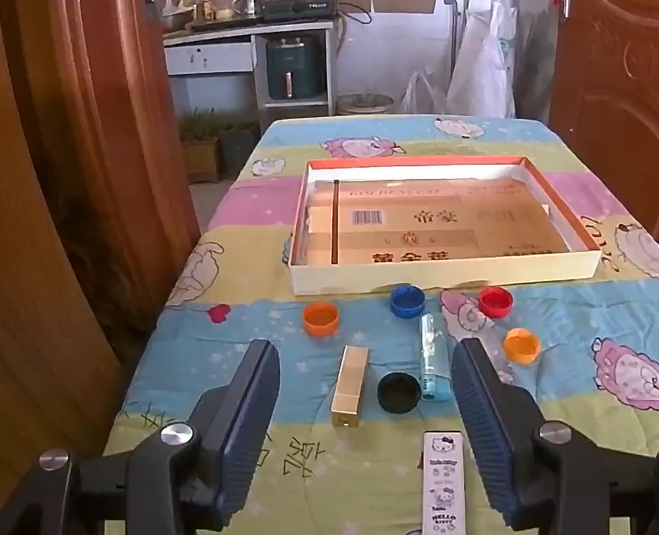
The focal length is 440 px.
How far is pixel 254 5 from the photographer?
1.92 metres

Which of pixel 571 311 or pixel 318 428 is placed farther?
pixel 571 311

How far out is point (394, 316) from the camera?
36.7 centimetres

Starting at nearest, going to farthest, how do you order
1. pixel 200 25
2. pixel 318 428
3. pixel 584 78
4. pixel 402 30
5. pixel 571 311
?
pixel 318 428 → pixel 571 311 → pixel 584 78 → pixel 200 25 → pixel 402 30

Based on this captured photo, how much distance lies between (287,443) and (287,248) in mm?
228

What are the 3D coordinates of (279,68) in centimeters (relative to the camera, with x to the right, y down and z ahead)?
(-23.8, -89.2, 181.9)

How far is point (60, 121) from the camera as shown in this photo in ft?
0.92

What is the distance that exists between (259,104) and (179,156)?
157.2cm

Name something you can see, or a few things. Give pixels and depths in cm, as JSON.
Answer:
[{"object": "tray", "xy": [513, 270], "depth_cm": 37.6}, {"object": "gold box", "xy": [350, 385], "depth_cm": 29.4}, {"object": "white case", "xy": [444, 487], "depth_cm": 23.2}, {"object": "tablecloth", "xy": [392, 450], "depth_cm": 26.7}]

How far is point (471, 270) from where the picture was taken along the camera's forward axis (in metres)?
0.38

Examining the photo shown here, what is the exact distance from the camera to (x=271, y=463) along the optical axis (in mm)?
264

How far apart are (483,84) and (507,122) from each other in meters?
0.85

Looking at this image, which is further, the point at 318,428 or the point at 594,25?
the point at 594,25

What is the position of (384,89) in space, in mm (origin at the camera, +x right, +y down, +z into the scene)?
(281, -946, 2167)

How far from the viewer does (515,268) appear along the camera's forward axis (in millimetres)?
373

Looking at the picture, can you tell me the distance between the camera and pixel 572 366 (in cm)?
30.0

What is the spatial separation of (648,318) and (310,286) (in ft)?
1.05

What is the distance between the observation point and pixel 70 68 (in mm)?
260
